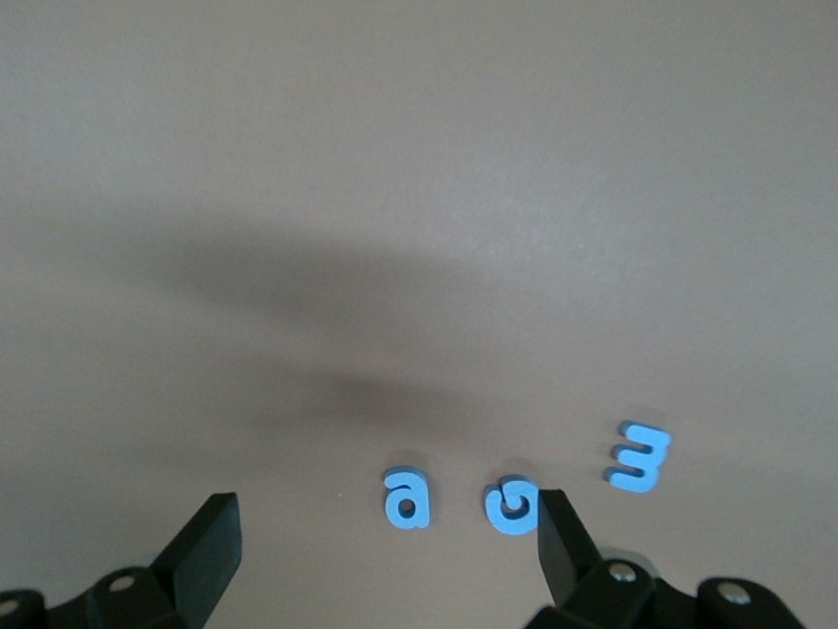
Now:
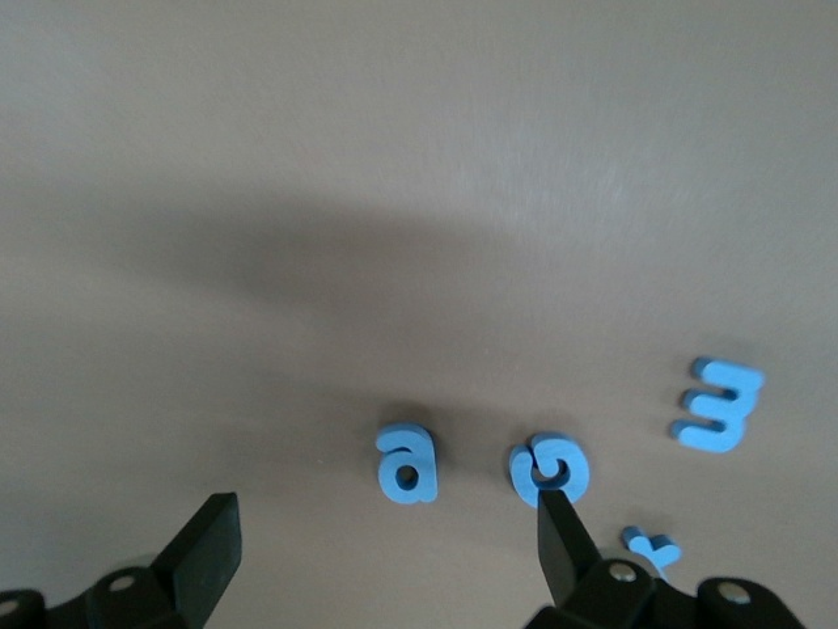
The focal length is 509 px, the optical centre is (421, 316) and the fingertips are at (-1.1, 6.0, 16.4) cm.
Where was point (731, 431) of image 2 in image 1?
[648, 477]
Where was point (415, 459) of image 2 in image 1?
[413, 494]
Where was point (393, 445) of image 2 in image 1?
[397, 483]
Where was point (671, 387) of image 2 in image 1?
[604, 442]
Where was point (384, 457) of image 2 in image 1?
[389, 492]
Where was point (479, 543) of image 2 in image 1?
[461, 560]
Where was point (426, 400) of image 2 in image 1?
[421, 446]
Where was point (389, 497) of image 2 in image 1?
[392, 523]
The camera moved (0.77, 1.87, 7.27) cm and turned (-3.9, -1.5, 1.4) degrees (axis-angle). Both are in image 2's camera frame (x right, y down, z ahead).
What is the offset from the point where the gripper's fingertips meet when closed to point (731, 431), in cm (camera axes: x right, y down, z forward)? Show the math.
Match in image 1: (648, 477)
Lens distortion: small
With the camera's turn undone = (648, 477) rotated by (3.9, 1.5, -1.4) degrees = (663, 436)
Disparity in x = 663 − 731 = -68 px
Pixels from centre = 663 − 421 = 242 px
Depth = (focal length × move right − pixels from centre × move ahead) ÷ disparity = (509 × 0.77 − 242 × 7.27) ÷ (-68) = (391.93 − 1759.34) ÷ (-68) = -1367.41 ÷ (-68) = 20.1 cm
Right of the camera ≈ 12.4 cm
Down from the camera ≈ 4.6 cm
Offset = (right, down, depth) − fingertips = (12.4, 4.6, 20.1) − (-1.1, 6.0, 16.4) = (13.5, -1.4, 3.7) cm
Would the fingertips close on that exact spot? no
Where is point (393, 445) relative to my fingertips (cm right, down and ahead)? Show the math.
Match in image 1: (397, 483)
Lens distortion: small
With the camera's turn undone = (397, 483) rotated by (3.9, 1.5, -1.4) degrees = (414, 446)
Disparity in x = 414 − 393 = 21 px
Pixels from centre = 414 − 421 = -7 px
Depth = (focal length × move right − pixels from centre × move ahead) ÷ disparity = (509 × 0.77 − (-7) × 7.27) ÷ 21 = (391.93 − (-50.89)) ÷ 21 = 442.82 ÷ 21 = 21.1 cm
Right of the camera = (x − centre x) × depth ÷ focal length = (393 − 421) × 21.1 ÷ 509 = -1.2 cm
Down from the camera = (y − centre y) × depth ÷ focal length = (445 − 316) × 21.1 ÷ 509 = 5.3 cm
Offset = (right, down, depth) − fingertips = (-1.2, 5.3, 21.1) − (-1.1, 6.0, 16.4) = (-0.1, -0.7, 4.7) cm
Would the fingertips close on that exact spot? no
